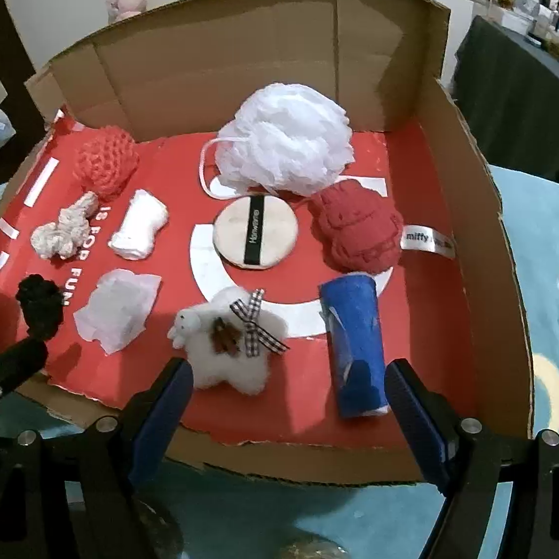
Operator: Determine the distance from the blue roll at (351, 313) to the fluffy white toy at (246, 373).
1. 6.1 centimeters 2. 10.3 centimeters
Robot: 1.
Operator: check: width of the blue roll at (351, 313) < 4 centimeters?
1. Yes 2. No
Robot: 1.
